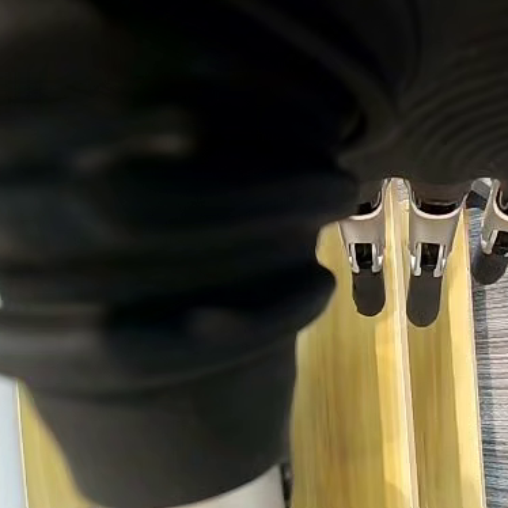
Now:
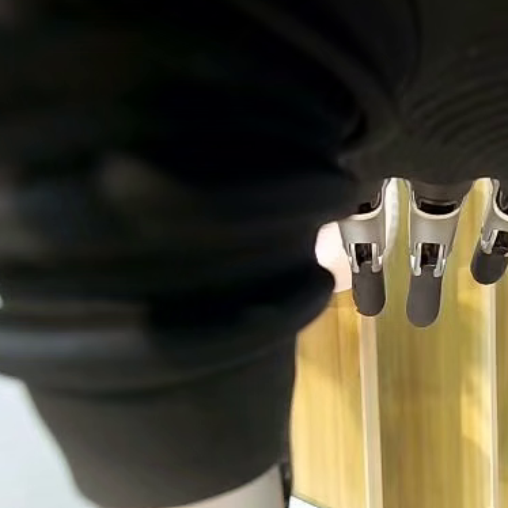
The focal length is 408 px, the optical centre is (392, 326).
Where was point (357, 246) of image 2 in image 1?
on the gripper
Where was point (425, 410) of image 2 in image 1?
[352, 459]
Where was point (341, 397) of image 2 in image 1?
hidden
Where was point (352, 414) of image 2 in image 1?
hidden
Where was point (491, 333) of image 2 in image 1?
[406, 384]
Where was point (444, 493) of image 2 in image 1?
out of view
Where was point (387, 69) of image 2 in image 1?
on the gripper
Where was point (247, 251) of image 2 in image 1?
on the gripper
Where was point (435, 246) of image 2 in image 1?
on the gripper
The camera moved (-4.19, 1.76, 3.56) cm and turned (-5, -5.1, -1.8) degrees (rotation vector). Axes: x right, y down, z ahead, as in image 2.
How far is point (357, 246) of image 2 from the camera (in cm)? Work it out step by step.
Match in image 1: it moves with the camera, so can't triangulate
Depth ≈ 13.1 cm
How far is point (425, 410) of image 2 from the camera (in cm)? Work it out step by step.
Match in image 1: (352, 459)
Lens distortion: small
Without the rotation = (352, 459) rotated by (5, 5.1, 1.8) degrees = (385, 419)
Disparity in x = 385 − 425 = -40 px
Pixels from centre = 385 − 392 = -7 px
Depth = (focal length × move right − pixels from centre × move ahead) / disparity = (408 × (-4.19) − (-7) × 3.56) / (-40) = (-1709.52 − (-24.92)) / (-40) = -1684.6 / (-40) = 42.1 cm
